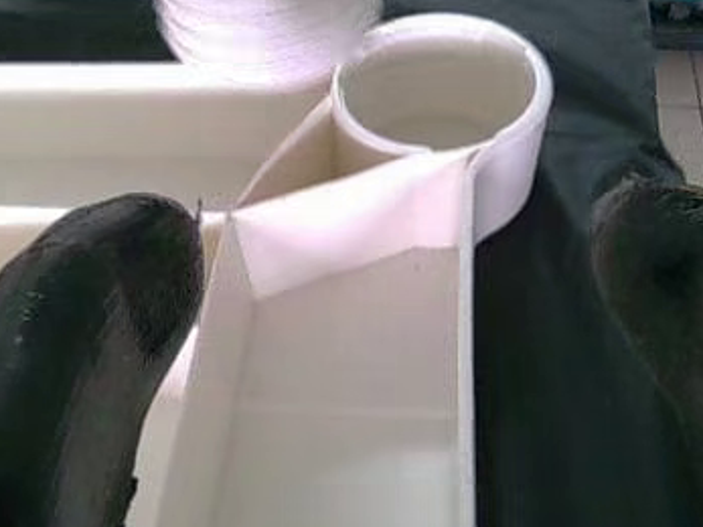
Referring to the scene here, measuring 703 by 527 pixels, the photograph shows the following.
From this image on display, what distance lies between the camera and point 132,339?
80mm

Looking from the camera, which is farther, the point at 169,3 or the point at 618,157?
the point at 618,157

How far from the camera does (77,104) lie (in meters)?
0.278

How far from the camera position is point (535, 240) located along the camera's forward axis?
0.261 m

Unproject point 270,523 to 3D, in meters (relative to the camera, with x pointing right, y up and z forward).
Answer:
(-0.019, -0.061, 0.201)

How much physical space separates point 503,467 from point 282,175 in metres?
0.104

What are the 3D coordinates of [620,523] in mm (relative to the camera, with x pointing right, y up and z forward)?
(63, -61, 200)

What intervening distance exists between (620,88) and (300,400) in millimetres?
172

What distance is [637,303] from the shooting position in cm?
9.5

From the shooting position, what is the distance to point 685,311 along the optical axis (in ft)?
0.275

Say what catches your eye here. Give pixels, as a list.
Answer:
- socket (438, 92)

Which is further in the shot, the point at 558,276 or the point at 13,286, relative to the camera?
the point at 558,276

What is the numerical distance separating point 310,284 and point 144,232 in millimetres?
155

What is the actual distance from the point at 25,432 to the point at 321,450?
0.153 m

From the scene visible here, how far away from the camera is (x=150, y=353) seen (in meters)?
0.088

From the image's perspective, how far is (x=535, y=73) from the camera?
0.250 meters

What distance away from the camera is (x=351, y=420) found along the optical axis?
0.703ft
